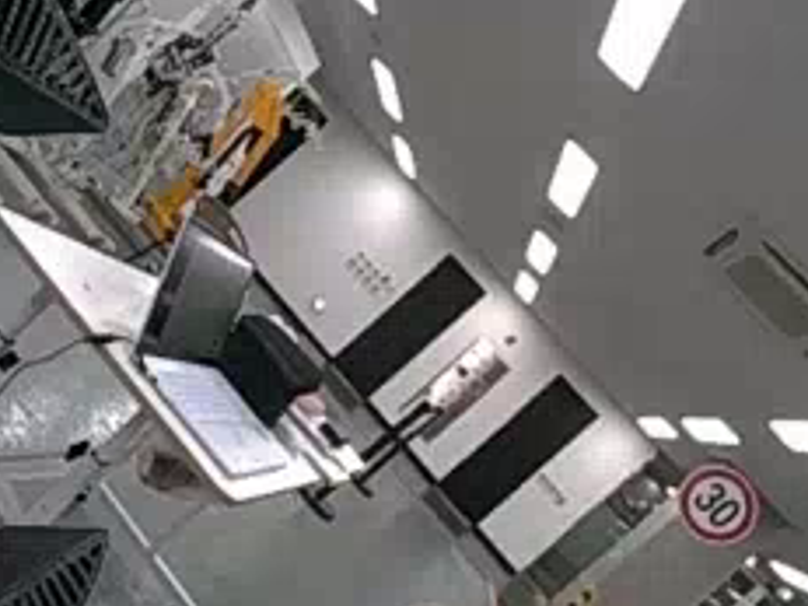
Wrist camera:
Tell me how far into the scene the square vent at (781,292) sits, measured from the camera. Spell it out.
Three hundred ninety-one centimetres.
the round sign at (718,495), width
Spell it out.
Forty-six centimetres.
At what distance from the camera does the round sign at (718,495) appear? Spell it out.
Four hundred fifty centimetres.
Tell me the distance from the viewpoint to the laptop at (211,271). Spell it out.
One hundred thirty centimetres.
